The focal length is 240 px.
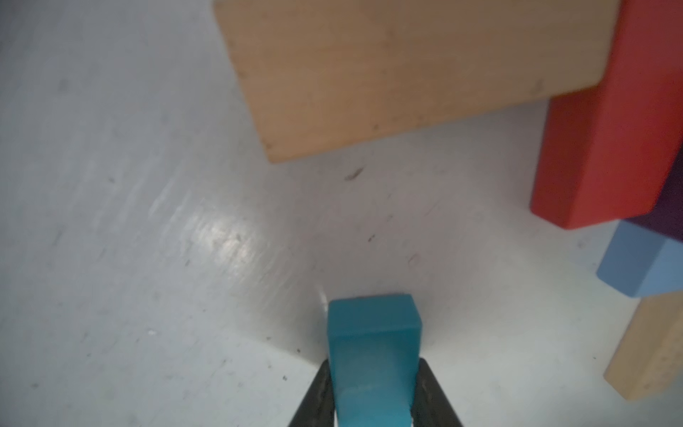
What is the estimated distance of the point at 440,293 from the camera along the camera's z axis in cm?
9.1

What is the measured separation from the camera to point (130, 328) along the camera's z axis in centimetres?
7.3

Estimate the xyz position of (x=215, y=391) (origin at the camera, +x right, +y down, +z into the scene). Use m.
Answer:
(-0.054, 0.060, 0.091)

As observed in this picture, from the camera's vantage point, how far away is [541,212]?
75 mm

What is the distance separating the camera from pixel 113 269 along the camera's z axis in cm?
6.5

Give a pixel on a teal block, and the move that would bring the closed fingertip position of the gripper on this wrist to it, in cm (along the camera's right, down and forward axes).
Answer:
(374, 332), offset (0.5, -2.0, -2.4)

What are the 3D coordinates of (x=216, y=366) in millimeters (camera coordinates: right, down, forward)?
(-50, 48, 86)

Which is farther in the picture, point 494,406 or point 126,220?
point 494,406

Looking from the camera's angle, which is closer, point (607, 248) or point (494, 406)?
point (607, 248)

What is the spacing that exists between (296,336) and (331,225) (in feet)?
0.14

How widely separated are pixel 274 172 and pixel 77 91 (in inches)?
1.60

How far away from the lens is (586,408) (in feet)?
0.51

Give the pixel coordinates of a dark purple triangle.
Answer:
(668, 214)

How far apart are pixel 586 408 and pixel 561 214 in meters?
0.17

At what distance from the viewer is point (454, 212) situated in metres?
0.07

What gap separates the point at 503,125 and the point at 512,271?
55 millimetres

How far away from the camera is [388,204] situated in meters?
0.07

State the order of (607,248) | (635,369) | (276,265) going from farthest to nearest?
(635,369)
(607,248)
(276,265)

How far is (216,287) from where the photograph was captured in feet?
0.24
